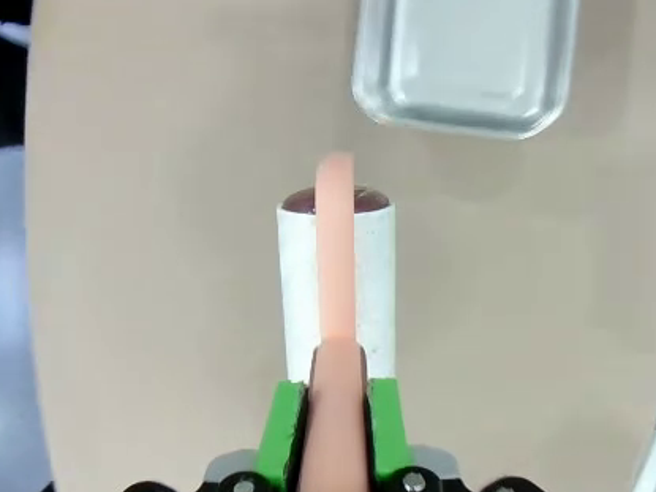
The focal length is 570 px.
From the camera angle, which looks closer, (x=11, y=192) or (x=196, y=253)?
(x=196, y=253)

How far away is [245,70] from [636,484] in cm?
57.2

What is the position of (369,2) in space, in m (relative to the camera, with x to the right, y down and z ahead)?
(0.025, -0.151, 0.333)

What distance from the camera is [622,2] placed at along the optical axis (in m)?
0.329

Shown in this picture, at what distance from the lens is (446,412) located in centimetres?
42.6

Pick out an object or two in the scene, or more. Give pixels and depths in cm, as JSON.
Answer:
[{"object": "white roll", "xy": [375, 280], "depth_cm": 19.5}]

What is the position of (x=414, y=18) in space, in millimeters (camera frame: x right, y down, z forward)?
(60, -159, 376)

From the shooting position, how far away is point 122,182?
18.96 inches

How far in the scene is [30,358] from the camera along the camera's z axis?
5.592 ft

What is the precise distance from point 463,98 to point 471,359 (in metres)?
0.189

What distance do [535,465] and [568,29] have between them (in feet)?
1.054

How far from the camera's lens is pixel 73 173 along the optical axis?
1.637 ft

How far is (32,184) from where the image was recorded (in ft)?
1.704

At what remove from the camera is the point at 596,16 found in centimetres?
33.7

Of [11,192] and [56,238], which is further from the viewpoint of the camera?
[11,192]

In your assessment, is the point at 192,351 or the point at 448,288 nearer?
the point at 448,288

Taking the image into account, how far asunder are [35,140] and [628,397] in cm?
57.0

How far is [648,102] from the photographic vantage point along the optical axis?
0.337 meters
